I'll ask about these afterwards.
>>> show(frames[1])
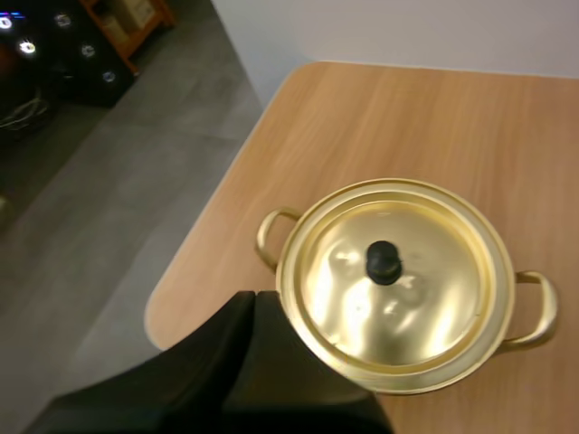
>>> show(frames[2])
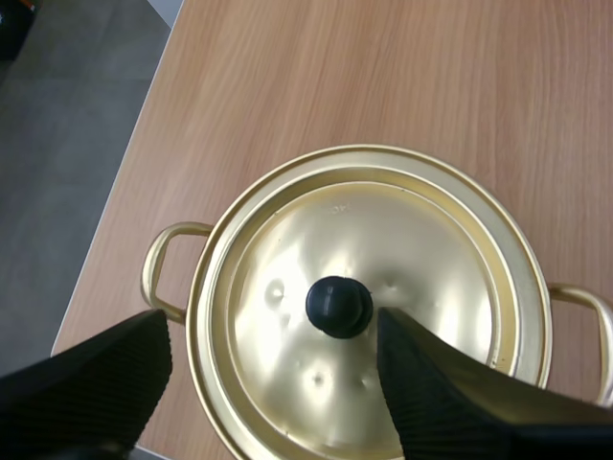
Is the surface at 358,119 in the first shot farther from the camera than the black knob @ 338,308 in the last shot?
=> yep
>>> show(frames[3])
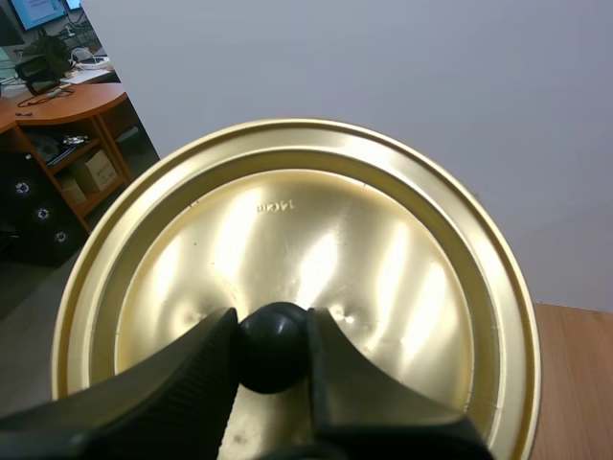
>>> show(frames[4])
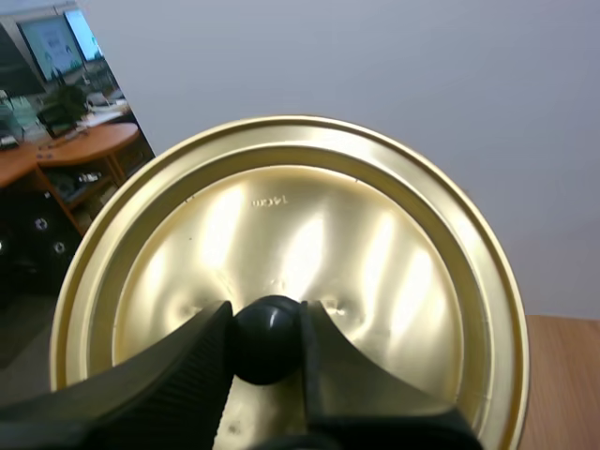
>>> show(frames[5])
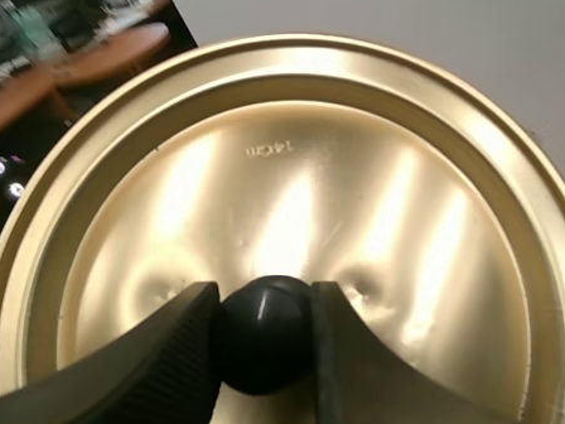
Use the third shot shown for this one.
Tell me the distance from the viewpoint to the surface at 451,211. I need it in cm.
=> 14.4 cm
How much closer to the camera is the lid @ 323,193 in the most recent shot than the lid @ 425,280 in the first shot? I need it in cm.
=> 10.2 cm
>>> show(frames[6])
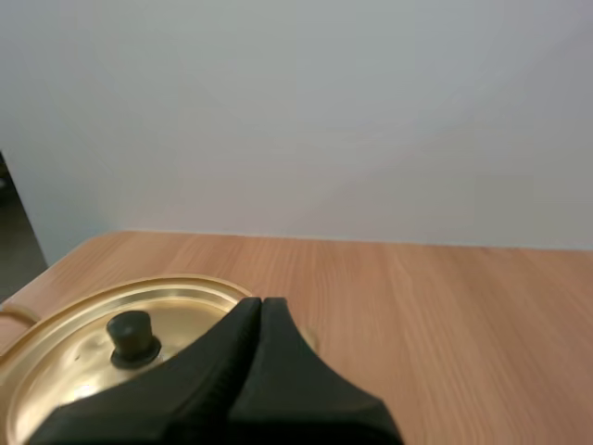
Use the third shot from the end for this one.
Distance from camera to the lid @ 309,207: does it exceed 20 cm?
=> nope
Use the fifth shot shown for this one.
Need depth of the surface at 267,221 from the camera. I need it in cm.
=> 15.0 cm
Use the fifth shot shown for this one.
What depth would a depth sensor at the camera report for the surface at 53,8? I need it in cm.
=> 238.2 cm
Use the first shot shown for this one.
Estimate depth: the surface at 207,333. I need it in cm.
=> 8.7 cm
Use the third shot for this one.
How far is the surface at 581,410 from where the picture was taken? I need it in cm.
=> 45.2 cm
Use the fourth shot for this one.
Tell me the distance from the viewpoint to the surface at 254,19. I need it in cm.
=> 42.3 cm
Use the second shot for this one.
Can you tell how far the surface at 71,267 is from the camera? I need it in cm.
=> 127.9 cm
